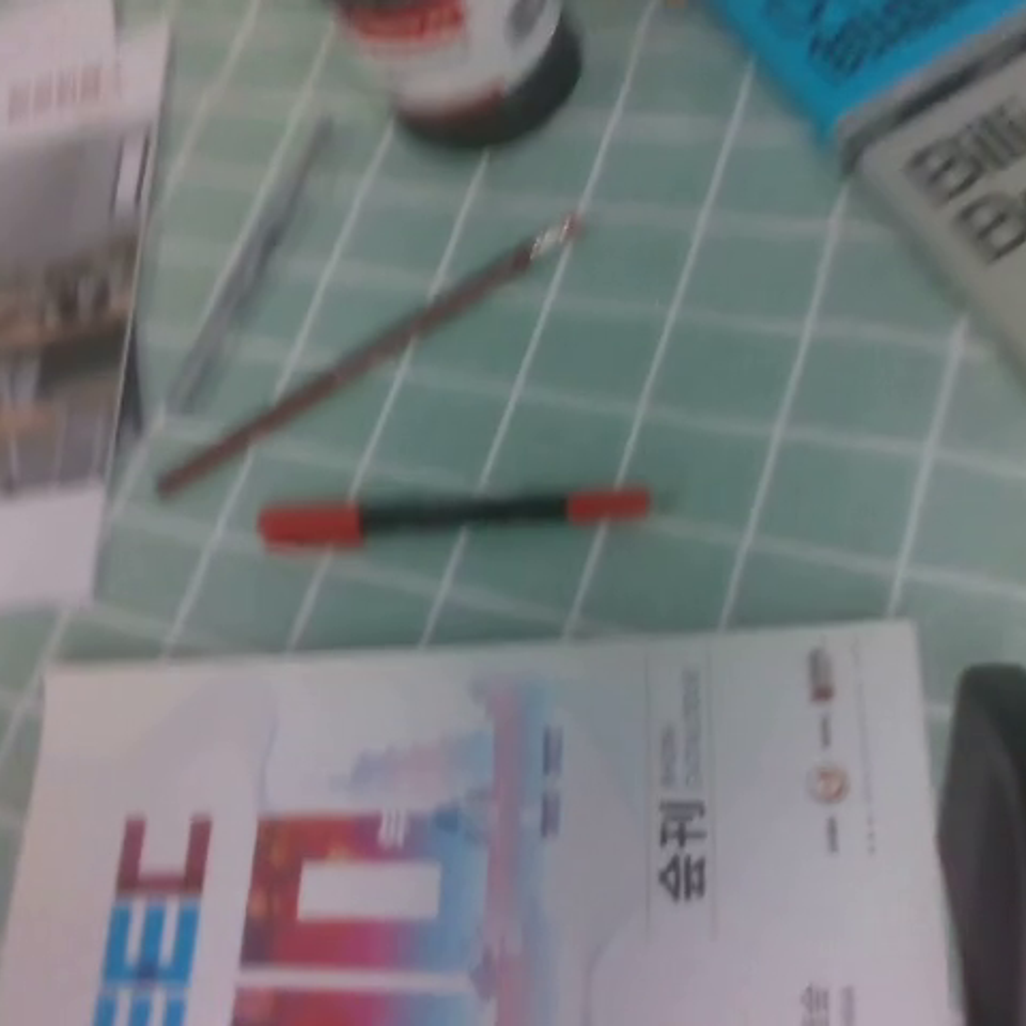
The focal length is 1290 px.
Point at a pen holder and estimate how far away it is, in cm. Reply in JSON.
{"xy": [482, 65], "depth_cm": 49.2}
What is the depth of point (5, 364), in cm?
56.3
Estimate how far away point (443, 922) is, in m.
0.39
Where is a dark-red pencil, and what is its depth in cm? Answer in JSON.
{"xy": [366, 353], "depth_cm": 50.5}
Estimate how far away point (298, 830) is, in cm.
41.6
